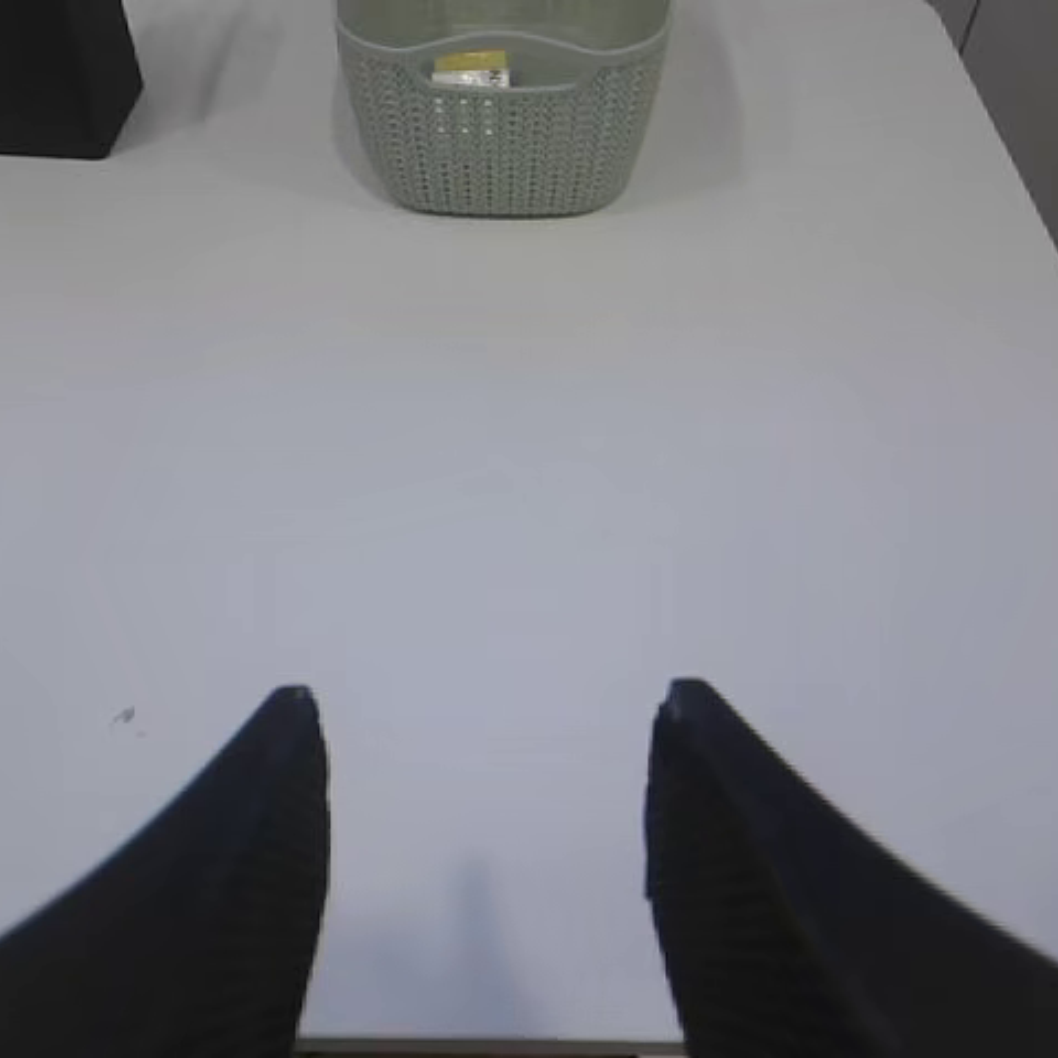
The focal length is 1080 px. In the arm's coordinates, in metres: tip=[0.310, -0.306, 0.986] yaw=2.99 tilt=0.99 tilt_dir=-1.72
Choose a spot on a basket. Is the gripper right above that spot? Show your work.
Basket: at (547, 144)
Spot straight below the gripper: (467, 999)
Offset right in the picture ~ 0.037 m
Offset up in the picture ~ 0.348 m
Picture right, in the arm's axes = (cos(yaw), sin(yaw)) = (cos(2.99), sin(2.99)) = (-0.989, 0.151)
Picture up, in the arm's axes = (-sin(yaw), cos(yaw)) = (-0.151, -0.989)
Move = offset right * picture right + offset up * picture up = 0.037 * (-0.989, 0.151) + 0.348 * (-0.151, -0.989) = (-0.089, -0.339) m
Goal = tip + move = (0.310, -0.306) + (-0.089, -0.339) = (0.221, -0.645) m
Distance to move = sqrt((-0.089)**2 + (-0.339)**2) = 0.350 m
Lined up (within 0.02 m)? 0.350 >= 0.02, so no
